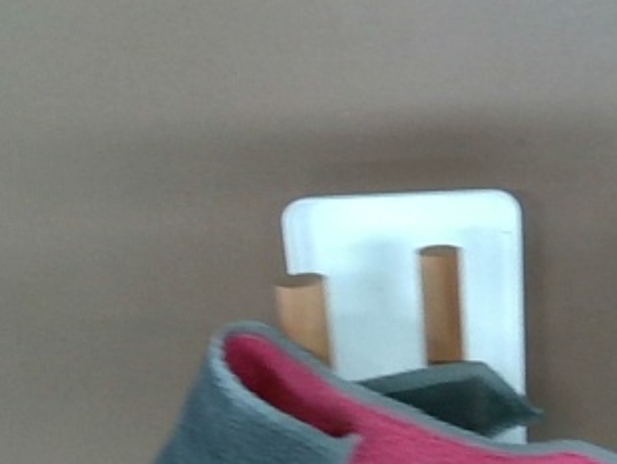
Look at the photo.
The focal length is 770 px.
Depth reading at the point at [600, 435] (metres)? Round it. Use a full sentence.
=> From the lens, the point at [600, 435] is about 0.35 meters away.
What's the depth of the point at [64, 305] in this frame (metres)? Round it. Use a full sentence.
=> Looking through the camera, the point at [64, 305] is about 0.39 meters away.
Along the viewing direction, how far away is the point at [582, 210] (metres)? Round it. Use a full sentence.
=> The distance between the camera and the point at [582, 210] comes out to 0.33 meters.
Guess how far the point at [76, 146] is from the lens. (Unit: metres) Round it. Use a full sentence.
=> In this image, the depth of the point at [76, 146] is roughly 0.37 meters.
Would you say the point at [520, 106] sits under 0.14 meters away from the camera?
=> No
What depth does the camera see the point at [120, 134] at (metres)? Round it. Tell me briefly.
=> The point at [120, 134] sits 0.36 meters from the camera.
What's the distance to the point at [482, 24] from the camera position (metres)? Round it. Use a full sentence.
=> The distance from the camera to the point at [482, 24] is 0.32 meters.
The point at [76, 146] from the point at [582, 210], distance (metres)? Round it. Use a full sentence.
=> As the crow flies, the point at [76, 146] to the point at [582, 210] is 0.23 meters.
